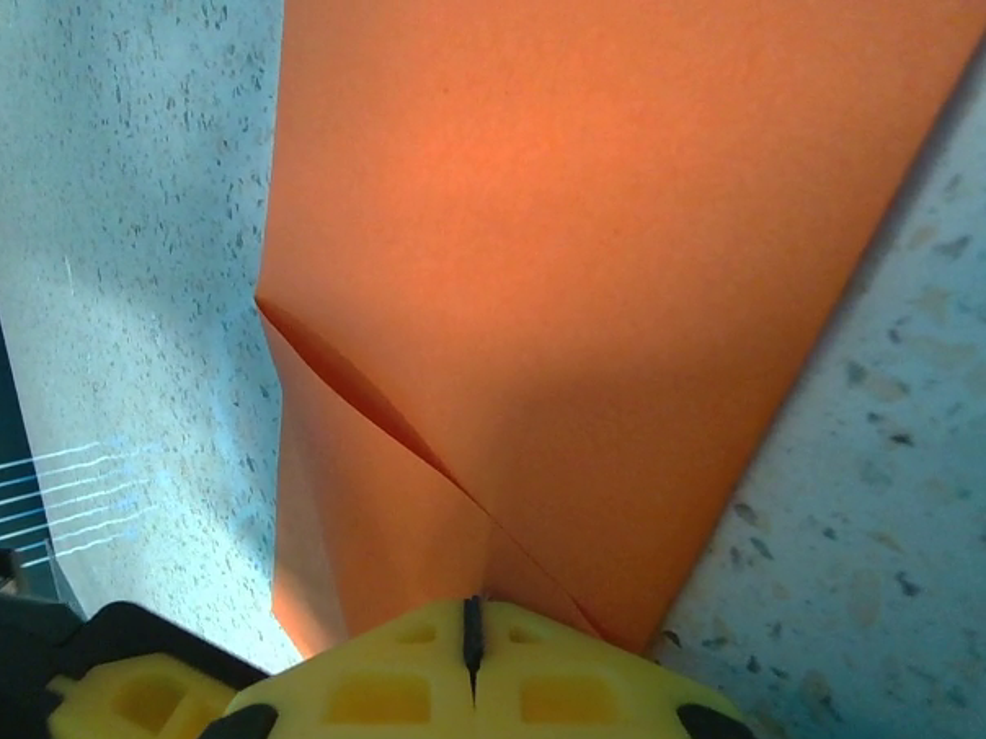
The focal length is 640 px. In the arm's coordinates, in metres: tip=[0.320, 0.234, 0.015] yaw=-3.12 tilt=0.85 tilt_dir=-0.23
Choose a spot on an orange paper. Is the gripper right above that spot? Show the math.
Orange paper: pixel (570, 229)
Spot straight below the gripper: (513, 613)
Gap right in the picture ≈ 0.010 m
Gap up in the picture ≈ 0.057 m
Picture right, in the arm's axes = (cos(yaw), sin(yaw)) = (cos(-3.12), sin(-3.12)) = (-1.000, -0.022)
Picture up, in the arm's axes = (-sin(yaw), cos(yaw)) = (0.022, -1.000)
Move = gap right · picture right + gap up · picture up = 0.010 · (-1.000, -0.022) + 0.057 · (0.022, -1.000) = (-0.009, -0.057) m
Goal = tip + move = (0.320, 0.234) + (-0.009, -0.057) = (0.311, 0.177) m
Distance to move = √((-0.009)² + (-0.057)²) = 0.058 m
Lined up (within 0.02 m)? 0.058 ≥ 0.02, so no
